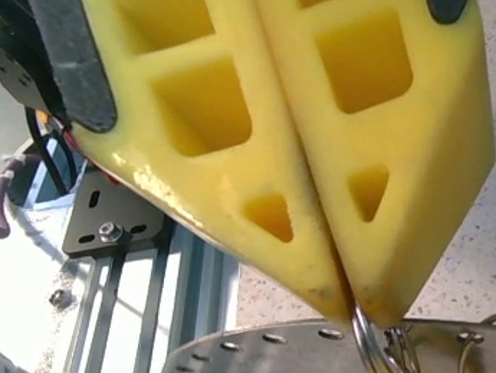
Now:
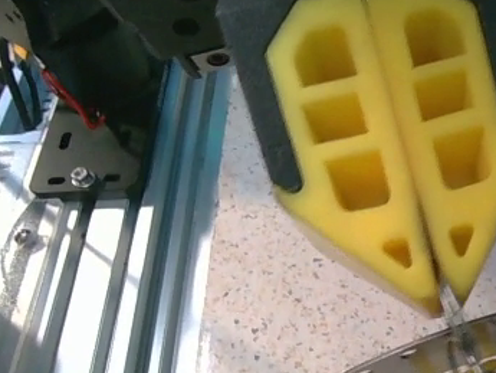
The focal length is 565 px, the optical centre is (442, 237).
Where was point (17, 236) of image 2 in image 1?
[52, 298]
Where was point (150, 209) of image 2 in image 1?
[177, 256]
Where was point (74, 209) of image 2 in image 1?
[105, 265]
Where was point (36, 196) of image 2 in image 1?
[69, 256]
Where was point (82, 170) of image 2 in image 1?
[109, 225]
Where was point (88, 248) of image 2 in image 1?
[120, 302]
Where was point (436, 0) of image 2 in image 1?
out of view
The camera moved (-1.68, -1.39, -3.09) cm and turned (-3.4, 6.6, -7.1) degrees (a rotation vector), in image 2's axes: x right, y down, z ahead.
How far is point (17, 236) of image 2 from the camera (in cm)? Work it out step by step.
In image 1: (52, 298)
Lens distortion: too large to triangulate
Depth by eye ≈ 35.2 cm
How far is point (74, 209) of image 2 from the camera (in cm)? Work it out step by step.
In image 1: (105, 265)
Lens distortion: too large to triangulate
Depth by eye ≈ 36.7 cm
